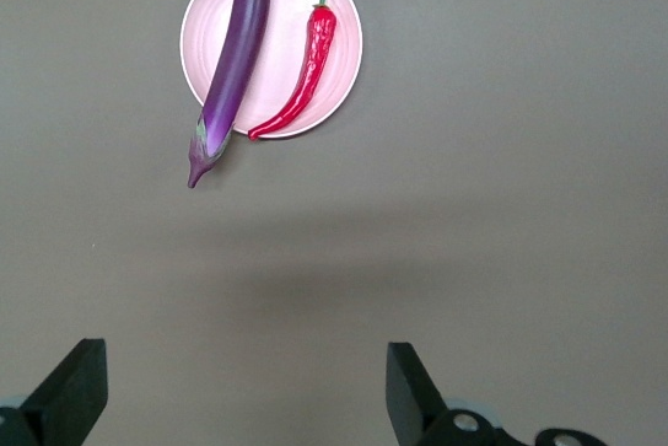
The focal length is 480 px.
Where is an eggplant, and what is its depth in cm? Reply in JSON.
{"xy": [243, 39], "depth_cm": 49.4}
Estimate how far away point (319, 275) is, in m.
0.558
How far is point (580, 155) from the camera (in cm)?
51.5
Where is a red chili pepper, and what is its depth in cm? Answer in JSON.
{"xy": [322, 19], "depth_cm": 49.8}
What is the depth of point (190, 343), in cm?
58.5
